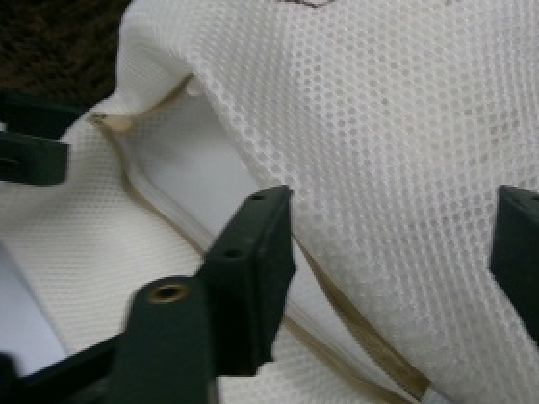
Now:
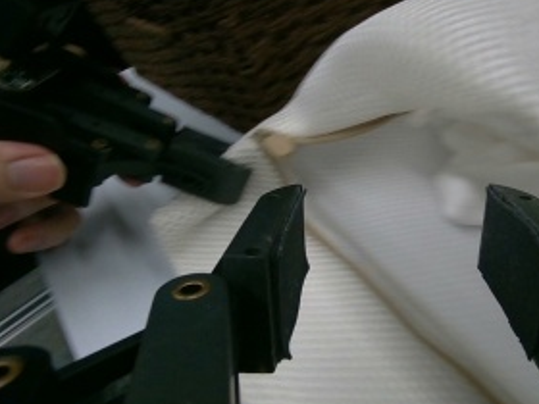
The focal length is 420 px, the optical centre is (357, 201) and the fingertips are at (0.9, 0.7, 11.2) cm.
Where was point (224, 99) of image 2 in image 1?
[68, 100]
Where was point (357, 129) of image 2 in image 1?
[165, 103]
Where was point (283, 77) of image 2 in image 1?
[110, 74]
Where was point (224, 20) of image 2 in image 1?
[31, 24]
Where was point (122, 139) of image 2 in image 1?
out of view
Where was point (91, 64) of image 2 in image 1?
out of view
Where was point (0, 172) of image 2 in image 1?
out of view
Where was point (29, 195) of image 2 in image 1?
out of view
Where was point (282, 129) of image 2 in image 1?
[115, 112]
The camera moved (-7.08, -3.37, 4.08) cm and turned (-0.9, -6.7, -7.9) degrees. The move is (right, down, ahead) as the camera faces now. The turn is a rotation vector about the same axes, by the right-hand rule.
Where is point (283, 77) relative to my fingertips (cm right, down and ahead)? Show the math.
Match in image 1: (110, 74)
Lens distortion: small
With the camera's turn undone = (110, 74) rotated by (0.9, 6.7, 7.9) degrees = (190, 46)
Shift in x = 190 - 283 = -93 px
Pixels from centre = 190 - 357 = -167 px
Depth = (focal length · move right - pixels from centre · move ahead) / shift = (420 · (-7.08) - (-167) · 4.08) / (-93) = (-2973.6 - (-681.36)) / (-93) = -2292.24 / (-93) = 24.6 cm
Right of the camera = (x - centre x) · depth / focal length = (283 - 357) · 24.6 / 420 = -4.3 cm
Down from the camera = (y - centre y) · depth / focal length = (77 - 201) · 24.6 / 420 = -7.3 cm
Offset = (right, down, depth) - fingertips = (-4.3, -7.3, 24.6) - (0.9, 0.7, 11.2) = (-5.2, -8.0, 13.4) cm
Between the fingers? no
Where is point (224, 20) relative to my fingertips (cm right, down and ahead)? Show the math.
Match in image 1: (31, 24)
Lens distortion: small
With the camera's turn undone = (31, 24) rotated by (0.9, 6.7, 7.9) degrees = (126, -7)
Shift in x = 126 - 224 = -98 px
Pixels from centre = 126 - 357 = -231 px
Depth = (focal length · move right - pixels from centre · move ahead) / shift = (420 · (-7.08) - (-231) · 4.08) / (-98) = (-2973.6 - (-942.48)) / (-98) = -2031.12 / (-98) = 20.7 cm
Right of the camera = (x - centre x) · depth / focal length = (224 - 357) · 20.7 / 420 = -6.6 cm
Down from the camera = (y - centre y) · depth / focal length = (20 - 201) · 20.7 / 420 = -8.9 cm
Offset = (right, down, depth) - fingertips = (-6.6, -8.9, 20.7) - (0.9, 0.7, 11.2) = (-7.5, -9.6, 9.5) cm
Between the fingers? no
